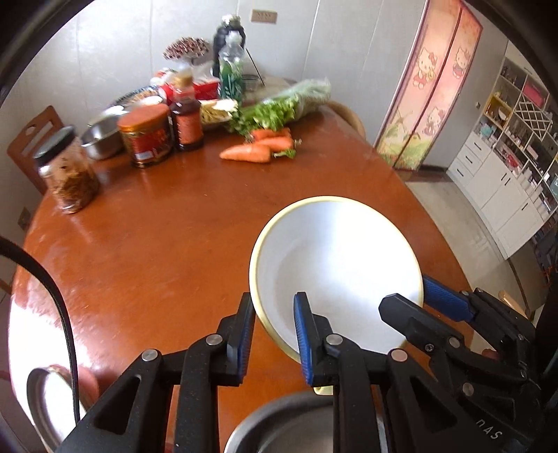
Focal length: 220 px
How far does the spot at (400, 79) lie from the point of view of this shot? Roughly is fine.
around 38 in

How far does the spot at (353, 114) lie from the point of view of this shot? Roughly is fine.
around 26 in

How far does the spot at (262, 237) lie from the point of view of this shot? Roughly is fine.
around 5 in

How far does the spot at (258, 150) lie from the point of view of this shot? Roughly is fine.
around 13 in

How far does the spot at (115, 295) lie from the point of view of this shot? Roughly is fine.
around 8 in

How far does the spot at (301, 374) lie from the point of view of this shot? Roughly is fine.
around 7 in

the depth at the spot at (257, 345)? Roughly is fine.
around 8 in

